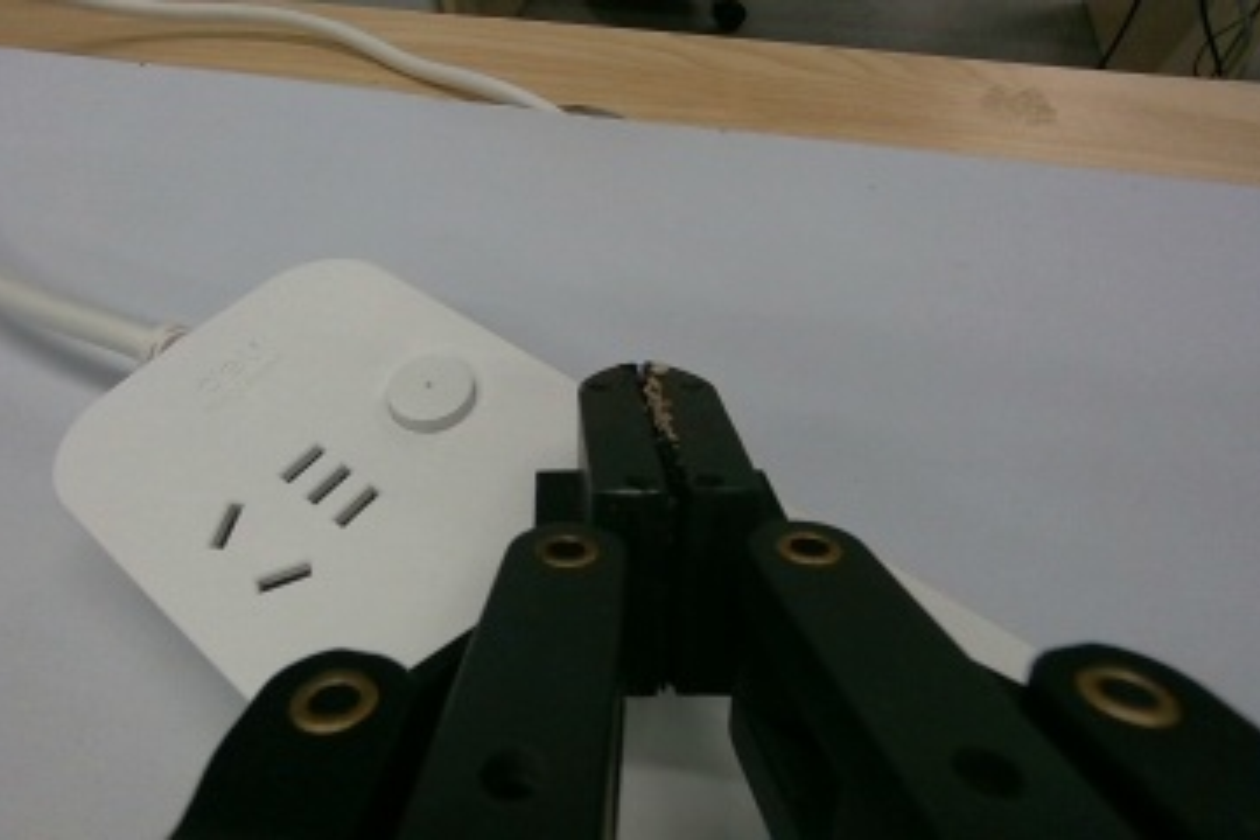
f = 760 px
To grasp the round button at <432, 386>, what opening width is needed?
Answer:
about 1.4 cm
